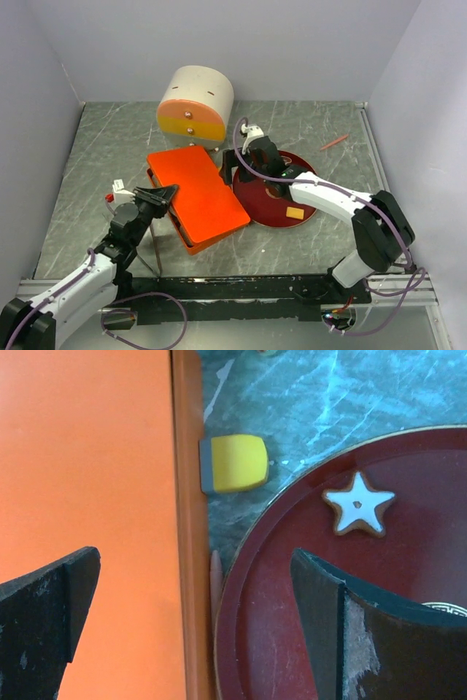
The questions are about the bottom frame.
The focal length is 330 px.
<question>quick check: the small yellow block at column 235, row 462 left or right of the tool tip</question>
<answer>right</answer>
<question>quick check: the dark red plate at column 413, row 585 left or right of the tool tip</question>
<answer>right</answer>
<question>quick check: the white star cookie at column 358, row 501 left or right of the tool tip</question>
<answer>right</answer>
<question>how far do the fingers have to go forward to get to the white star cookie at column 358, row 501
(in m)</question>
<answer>0.076</answer>
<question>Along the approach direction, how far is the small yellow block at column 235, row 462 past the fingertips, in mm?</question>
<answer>113</answer>
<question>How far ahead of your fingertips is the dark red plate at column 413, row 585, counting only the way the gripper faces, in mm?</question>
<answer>29</answer>
